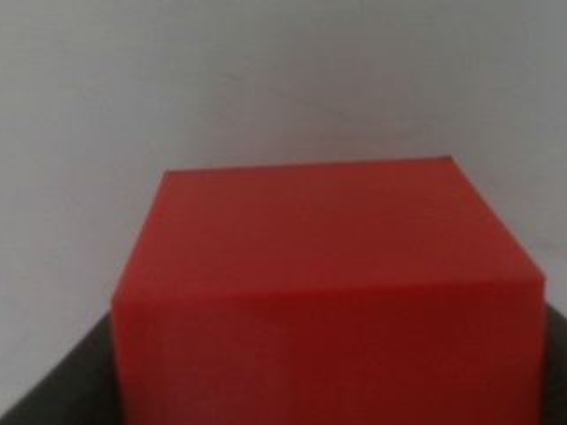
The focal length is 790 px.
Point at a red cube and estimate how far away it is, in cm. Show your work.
Pixel: (329, 302)
Opposite edges: (111, 317), (545, 317)
Size in the image = 545 - 111 = 434 px
Real size ~ 5.4 cm
Distance from the camera = focal length * real size / size in the image = 790 * 5.4 / 434 = 9.8 cm
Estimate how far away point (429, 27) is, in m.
0.161
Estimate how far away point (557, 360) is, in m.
0.097
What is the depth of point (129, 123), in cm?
15.7
